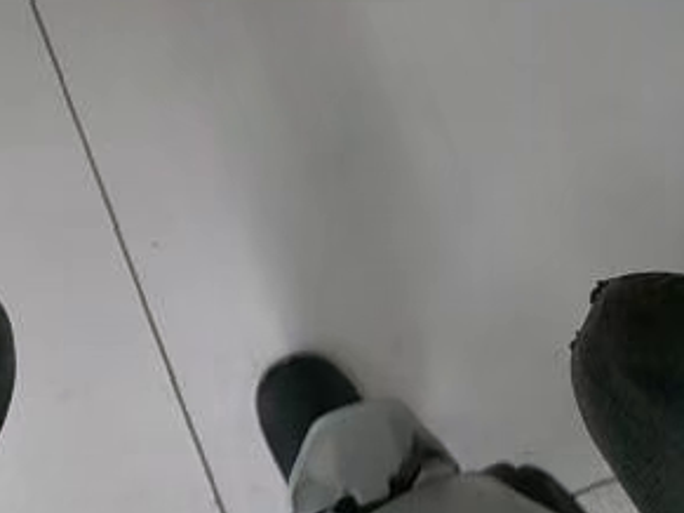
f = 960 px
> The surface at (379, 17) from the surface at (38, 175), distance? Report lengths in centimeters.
23.8 centimeters
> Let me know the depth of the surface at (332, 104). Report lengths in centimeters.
61.1 centimeters
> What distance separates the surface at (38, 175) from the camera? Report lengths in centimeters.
59.8 centimeters
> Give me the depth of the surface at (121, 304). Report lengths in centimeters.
60.6 centimeters
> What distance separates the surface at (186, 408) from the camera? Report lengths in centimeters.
61.3 centimeters
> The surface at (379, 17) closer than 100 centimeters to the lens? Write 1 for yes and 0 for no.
1
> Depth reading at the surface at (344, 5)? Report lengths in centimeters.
60.9 centimeters
